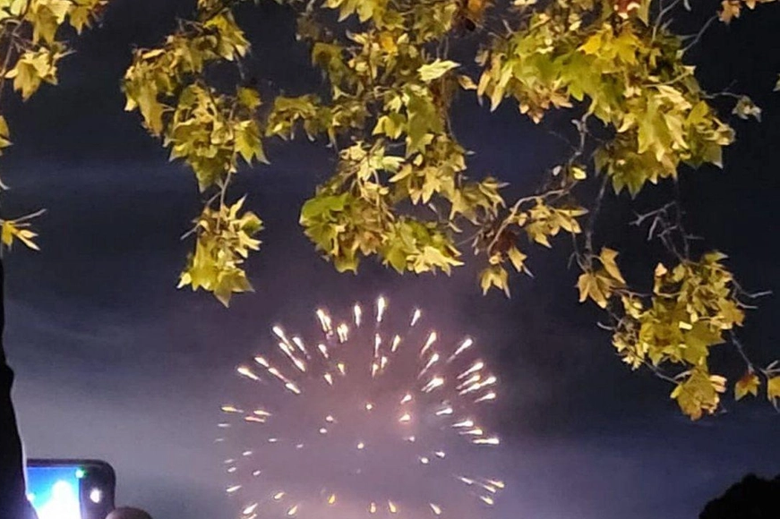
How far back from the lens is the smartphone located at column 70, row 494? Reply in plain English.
The smartphone located at column 70, row 494 is at a depth of 1.62 meters.
